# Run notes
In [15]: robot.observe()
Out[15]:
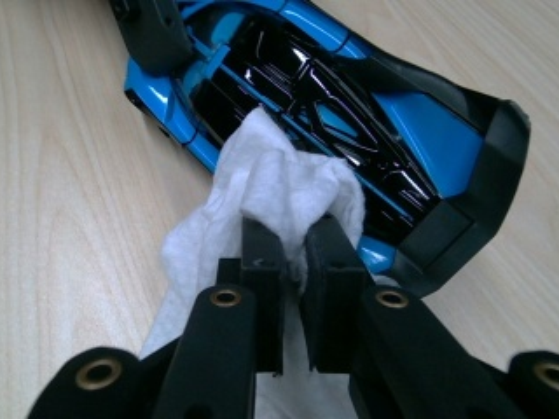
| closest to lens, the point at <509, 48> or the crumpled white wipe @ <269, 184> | the crumpled white wipe @ <269, 184> |
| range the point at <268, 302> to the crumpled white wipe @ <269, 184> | 28 millimeters |
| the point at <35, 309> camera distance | 116 millimeters |
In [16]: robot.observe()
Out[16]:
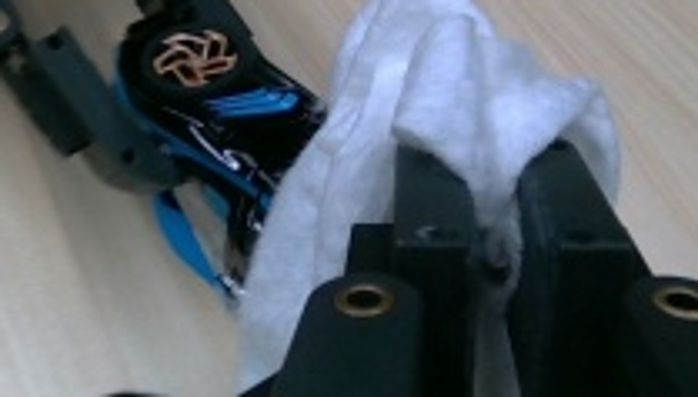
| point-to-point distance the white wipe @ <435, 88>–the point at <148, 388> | 125 millimeters |
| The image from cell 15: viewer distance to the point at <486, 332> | 131 millimeters |
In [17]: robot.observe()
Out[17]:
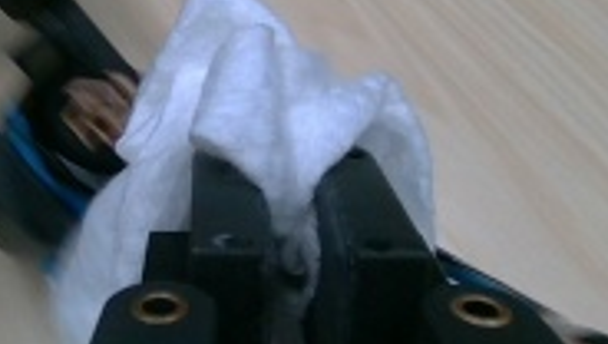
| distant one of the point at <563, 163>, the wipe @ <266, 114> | the point at <563, 163> |
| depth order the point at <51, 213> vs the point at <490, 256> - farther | the point at <490, 256> |
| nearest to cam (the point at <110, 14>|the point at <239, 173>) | the point at <239, 173> |
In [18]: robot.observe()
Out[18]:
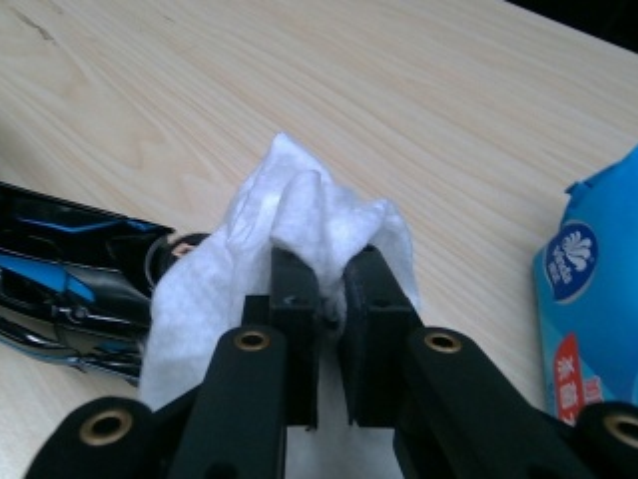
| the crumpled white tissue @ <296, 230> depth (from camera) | 88 millimeters |
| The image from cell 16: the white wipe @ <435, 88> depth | 84 millimeters |
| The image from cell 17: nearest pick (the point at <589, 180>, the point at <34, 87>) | the point at <34, 87> |
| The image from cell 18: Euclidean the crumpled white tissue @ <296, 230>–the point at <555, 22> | 407 millimeters |
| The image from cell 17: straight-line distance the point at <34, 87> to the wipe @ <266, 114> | 79 millimeters |
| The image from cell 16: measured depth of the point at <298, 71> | 236 millimeters |
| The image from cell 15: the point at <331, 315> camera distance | 72 millimeters |
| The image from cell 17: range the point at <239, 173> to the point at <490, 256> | 132 millimeters |
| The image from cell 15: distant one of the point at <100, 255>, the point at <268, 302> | the point at <100, 255> |
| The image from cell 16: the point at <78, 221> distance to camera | 205 millimeters |
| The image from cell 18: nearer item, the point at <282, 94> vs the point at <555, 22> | the point at <282, 94> |
